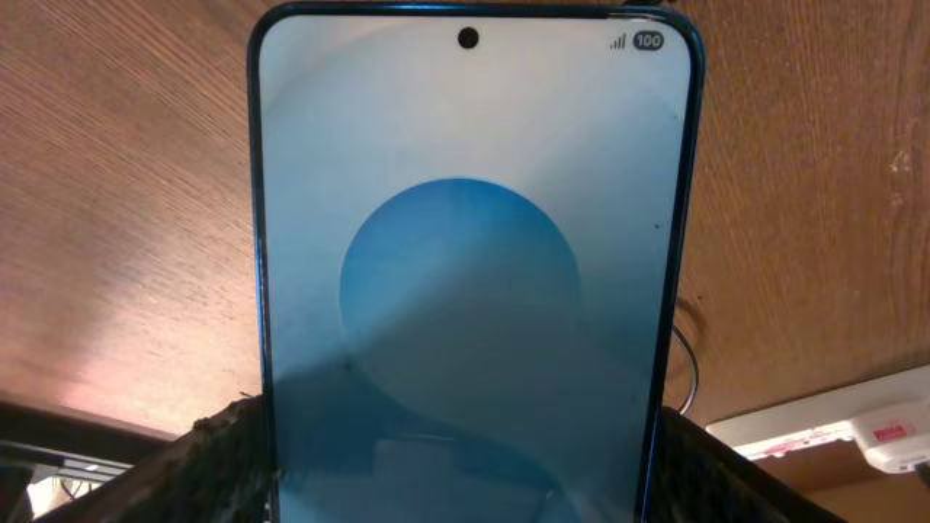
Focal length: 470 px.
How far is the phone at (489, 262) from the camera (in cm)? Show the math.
Physical size ≈ 7.2 cm
Opposite edges: (257, 262), (679, 262)
Size in pixels = 679 - 257 = 422 px
Depth = focal length × physical size / size in pixels = 470 × 7.2 / 422 = 8.0 cm
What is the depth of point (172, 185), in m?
0.179
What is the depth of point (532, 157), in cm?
7.5
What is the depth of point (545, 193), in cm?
7.7
